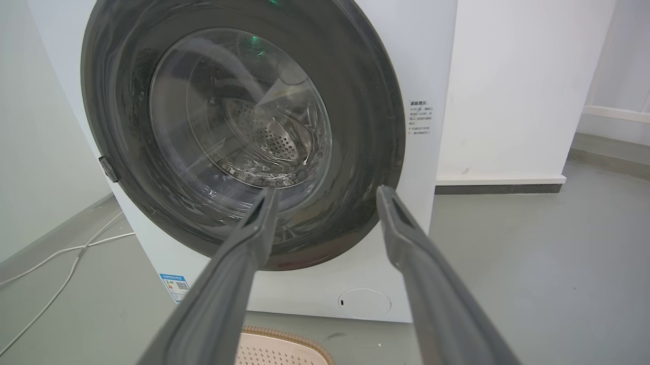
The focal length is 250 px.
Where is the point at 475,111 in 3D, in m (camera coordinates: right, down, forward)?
(0.541, -0.243, 0.878)

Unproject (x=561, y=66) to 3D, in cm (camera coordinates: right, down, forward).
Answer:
(75.9, -36.1, 75.9)

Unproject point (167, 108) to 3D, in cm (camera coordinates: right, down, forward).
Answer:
(-25.7, -11.9, 41.2)

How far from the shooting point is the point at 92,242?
1.01 metres

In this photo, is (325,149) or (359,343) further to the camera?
(359,343)

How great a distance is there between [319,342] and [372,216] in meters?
0.38

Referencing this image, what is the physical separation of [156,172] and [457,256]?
2.633 ft

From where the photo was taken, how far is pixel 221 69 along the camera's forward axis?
1.241 feet

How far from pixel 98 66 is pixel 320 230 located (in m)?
0.41

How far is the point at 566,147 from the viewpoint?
0.88 meters

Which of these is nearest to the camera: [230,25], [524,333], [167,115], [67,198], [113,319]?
[230,25]

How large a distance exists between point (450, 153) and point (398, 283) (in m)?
0.66

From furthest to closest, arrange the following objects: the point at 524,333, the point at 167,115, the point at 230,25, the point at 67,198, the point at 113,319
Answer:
the point at 67,198 > the point at 113,319 > the point at 524,333 > the point at 167,115 > the point at 230,25

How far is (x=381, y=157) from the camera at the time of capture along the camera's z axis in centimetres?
33.1

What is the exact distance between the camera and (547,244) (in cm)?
74.2

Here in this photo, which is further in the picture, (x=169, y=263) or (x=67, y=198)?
(x=67, y=198)

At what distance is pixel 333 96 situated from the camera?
322mm

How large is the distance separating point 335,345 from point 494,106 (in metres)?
0.90

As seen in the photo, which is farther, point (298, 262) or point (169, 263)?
point (169, 263)

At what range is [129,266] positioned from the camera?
862mm

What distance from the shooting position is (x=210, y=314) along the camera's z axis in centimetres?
6.5

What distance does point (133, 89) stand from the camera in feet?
1.23

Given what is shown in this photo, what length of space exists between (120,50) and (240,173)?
254 millimetres
